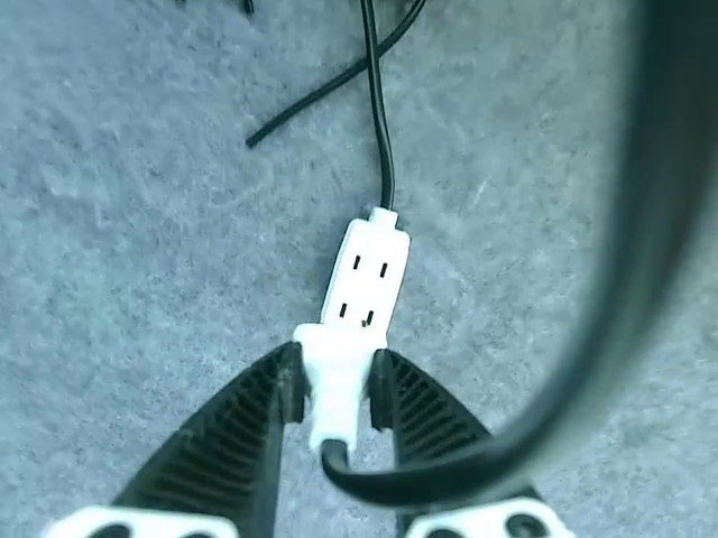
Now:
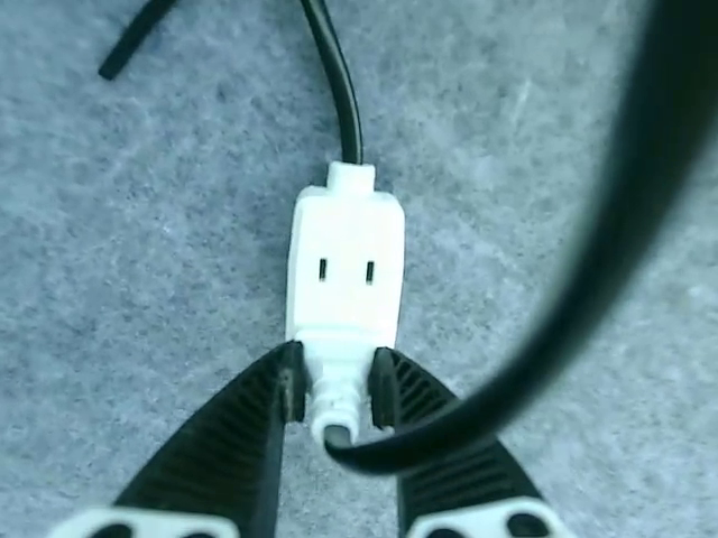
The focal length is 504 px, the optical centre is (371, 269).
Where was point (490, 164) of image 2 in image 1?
[461, 224]
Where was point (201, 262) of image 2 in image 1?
[278, 261]
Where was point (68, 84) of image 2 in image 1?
[224, 146]
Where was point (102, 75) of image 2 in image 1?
[247, 144]
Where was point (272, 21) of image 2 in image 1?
[348, 130]
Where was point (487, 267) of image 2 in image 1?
[454, 285]
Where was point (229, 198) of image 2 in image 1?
[304, 225]
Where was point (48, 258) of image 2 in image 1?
[180, 245]
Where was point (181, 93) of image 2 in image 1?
[289, 161]
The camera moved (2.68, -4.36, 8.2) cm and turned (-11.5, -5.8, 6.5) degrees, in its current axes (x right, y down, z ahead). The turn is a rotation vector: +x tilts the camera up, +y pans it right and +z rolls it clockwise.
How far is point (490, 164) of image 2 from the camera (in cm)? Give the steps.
Same point in image 1: (461, 224)
Lens distortion: small
Corrected for the turn = (461, 224) rotated by (11.5, 5.8, -6.5) degrees = (508, 103)
Disparity in y = 103 - 164 = -61 px
Pixels from centre = 103 - 269 = -166 px
Depth = (focal length * move down - pixels from centre * move ahead) / disparity = (504 * (-4.36) - (-166) * 8.2) / (-61) = (-2197.44 - (-1361.2)) / (-61) = -836.24 / (-61) = 13.7 cm
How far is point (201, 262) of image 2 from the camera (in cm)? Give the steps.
Same point in image 1: (278, 261)
Lens distortion: small
Corrected for the turn = (278, 261) rotated by (11.5, 5.8, -6.5) degrees = (322, 167)
Disparity in x = 322 - 201 = 121 px
Pixels from centre = 322 - 371 = -49 px
Depth = (focal length * move right - pixels from centre * move ahead) / disparity = (504 * 2.68 - (-49) * 8.2) / 121 = (1350.72 - (-401.8)) / 121 = 1752.52 / 121 = 14.5 cm
